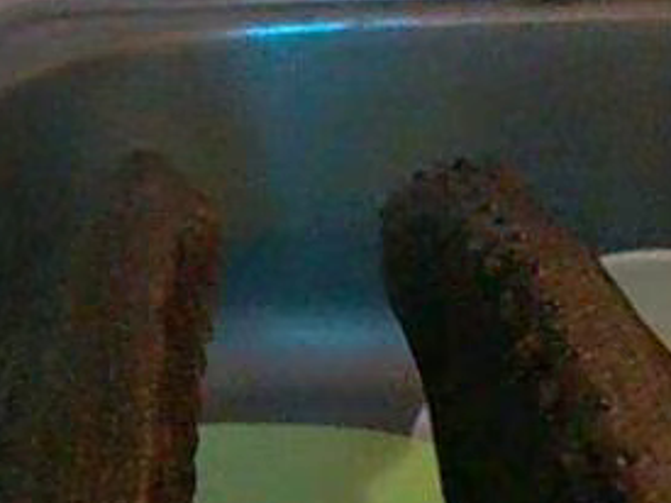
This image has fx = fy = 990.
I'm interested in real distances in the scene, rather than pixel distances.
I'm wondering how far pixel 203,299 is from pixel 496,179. 0.030 meters
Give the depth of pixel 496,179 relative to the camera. 0.095 meters
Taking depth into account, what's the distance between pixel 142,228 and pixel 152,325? 0.015 meters
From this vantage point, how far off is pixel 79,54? 0.395 meters
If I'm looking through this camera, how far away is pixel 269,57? 0.419 meters
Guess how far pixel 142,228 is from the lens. 0.085 meters
